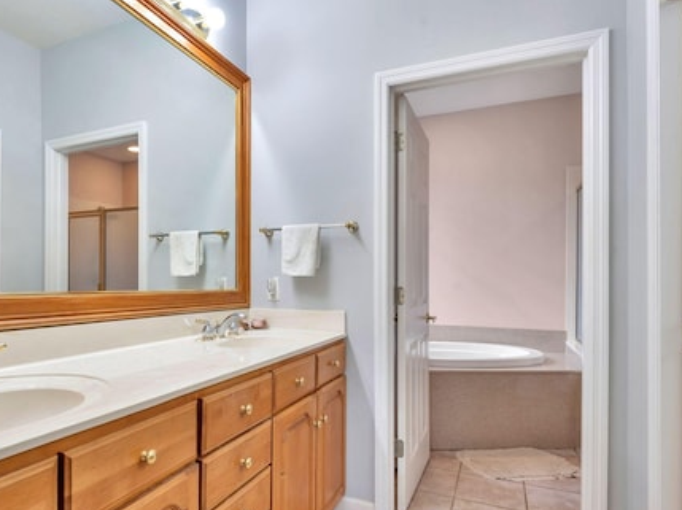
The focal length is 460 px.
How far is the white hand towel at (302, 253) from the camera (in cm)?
204.1
